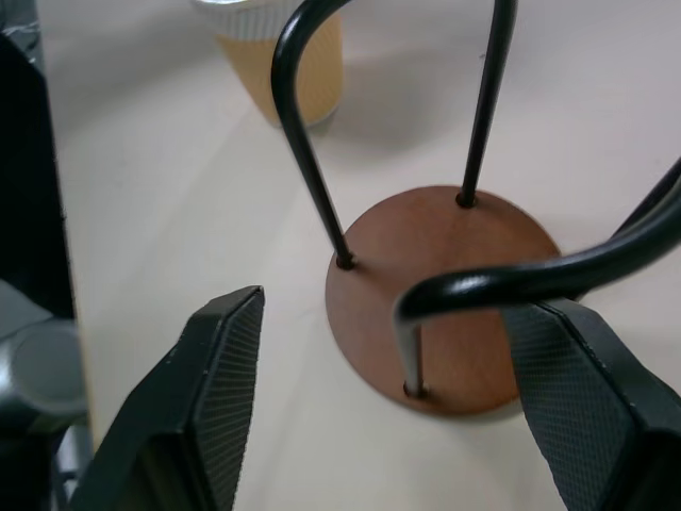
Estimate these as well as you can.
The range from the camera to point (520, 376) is 9.1 centimetres.
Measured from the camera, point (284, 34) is 9.3 centimetres away.
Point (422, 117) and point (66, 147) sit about 22.7 centimetres from each other.
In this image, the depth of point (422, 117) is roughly 23.5 centimetres.
